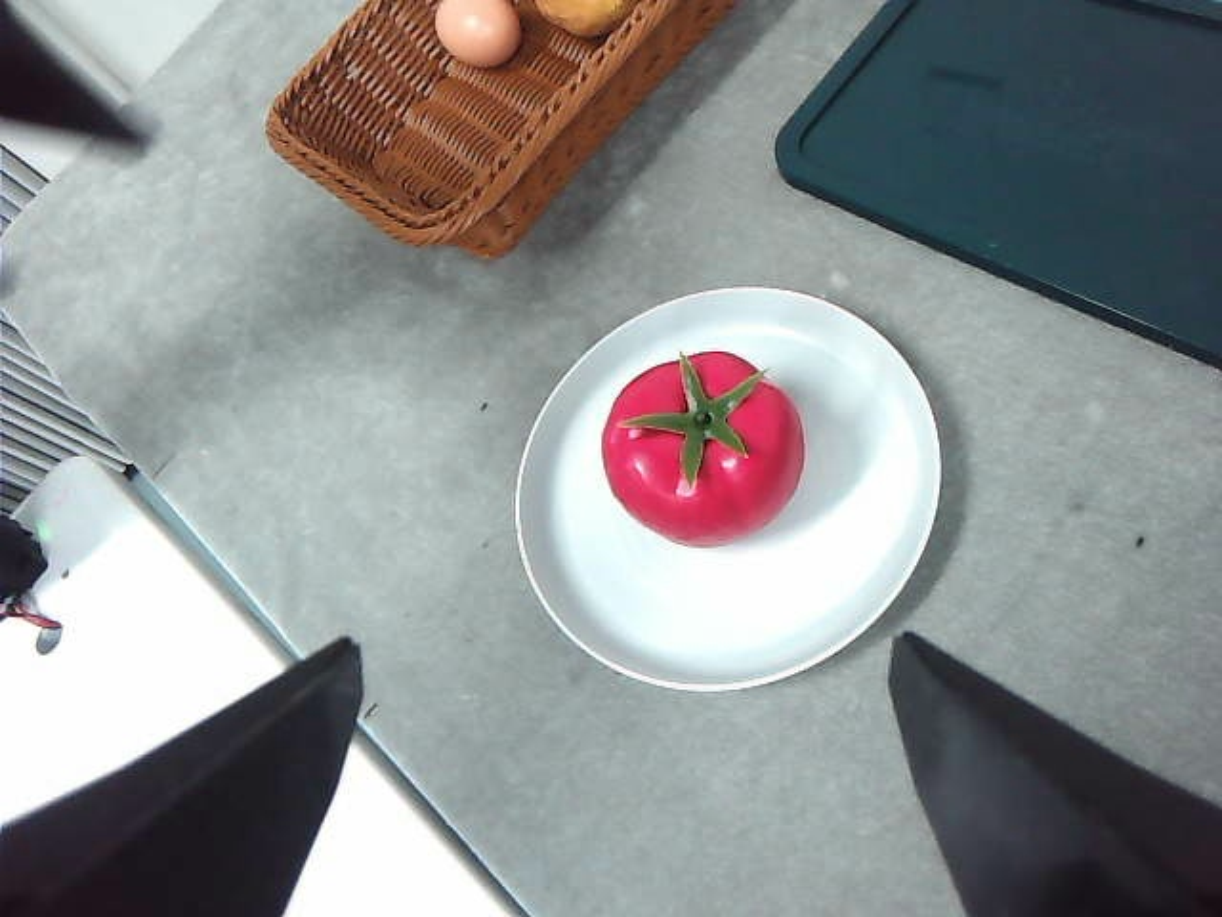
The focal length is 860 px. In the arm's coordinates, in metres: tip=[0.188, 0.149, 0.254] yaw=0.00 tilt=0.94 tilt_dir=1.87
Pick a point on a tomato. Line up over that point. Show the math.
Tomato: pixel (701, 438)
Going straight down, the gripper lands at: (860, 833)
Gap right in the image ≈ -0.032 m
Gap up in the image ≈ 0.130 m
Image right, in the arm's axes = (cos(yaw), sin(yaw)) = (cos(0.00), sin(0.00)) = (1.000, 0.000)
Image up, in the arm's axes = (-sin(yaw), cos(yaw)) = (0.000, 1.000)
Move = gap right · image right + gap up · image up = -0.032 · (1.000, 0.000) + 0.130 · (0.000, 1.000) = (-0.032, 0.130) m
Target = tip + move = (0.188, 0.149) + (-0.032, 0.130) = (0.156, 0.279) m
Distance to move = √((-0.032)² + 0.130²) = 0.134 m
Lined up before the move (within 0.02 m)? 0.134 ≥ 0.02, so no
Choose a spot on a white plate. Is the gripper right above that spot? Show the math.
White plate: pixel (745, 612)
Going straight down, the gripper lands at: (860, 833)
Gap right in the image ≈ -0.035 m
Gap up in the image ≈ 0.084 m
Image right, in the arm's axes = (cos(yaw), sin(yaw)) = (cos(0.00), sin(0.00)) = (1.000, 0.000)
Image up, in the arm's axes = (-sin(yaw), cos(yaw)) = (0.000, 1.000)
Move = gap right · image right + gap up · image up = -0.035 · (1.000, 0.000) + 0.084 · (0.000, 1.000) = (-0.035, 0.084) m
Target = tip + move = (0.188, 0.149) + (-0.035, 0.084) = (0.153, 0.233) m
Distance to move = √((-0.035)² + 0.084²) = 0.091 m
Lined up (within 0.02 m)? 0.091 ≥ 0.02, so no
